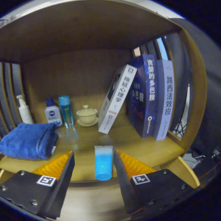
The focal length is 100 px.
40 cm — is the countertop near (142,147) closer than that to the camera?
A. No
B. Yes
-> B.
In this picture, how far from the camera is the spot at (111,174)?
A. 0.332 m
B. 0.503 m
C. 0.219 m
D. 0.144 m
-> D.
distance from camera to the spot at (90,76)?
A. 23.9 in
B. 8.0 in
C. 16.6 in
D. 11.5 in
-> C.
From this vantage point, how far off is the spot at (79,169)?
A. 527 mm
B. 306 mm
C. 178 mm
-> C.
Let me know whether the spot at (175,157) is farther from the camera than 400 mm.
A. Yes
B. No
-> B.
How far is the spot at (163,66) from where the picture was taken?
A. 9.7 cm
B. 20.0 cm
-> B.
